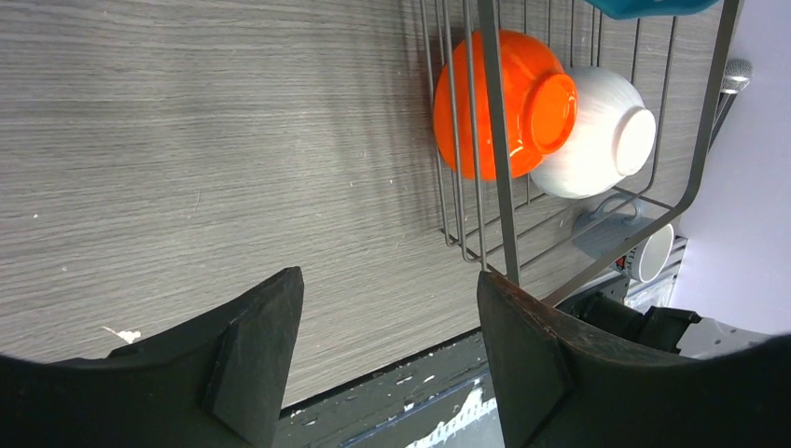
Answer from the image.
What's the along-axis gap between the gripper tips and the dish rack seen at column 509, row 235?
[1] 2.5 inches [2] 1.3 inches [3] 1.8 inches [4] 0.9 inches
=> 1
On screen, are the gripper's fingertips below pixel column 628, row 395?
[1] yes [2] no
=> 2
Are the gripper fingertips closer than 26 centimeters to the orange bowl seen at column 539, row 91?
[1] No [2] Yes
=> 2
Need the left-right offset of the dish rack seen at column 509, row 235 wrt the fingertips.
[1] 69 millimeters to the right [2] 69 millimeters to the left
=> 1
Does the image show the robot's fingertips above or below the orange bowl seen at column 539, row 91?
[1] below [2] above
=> 1
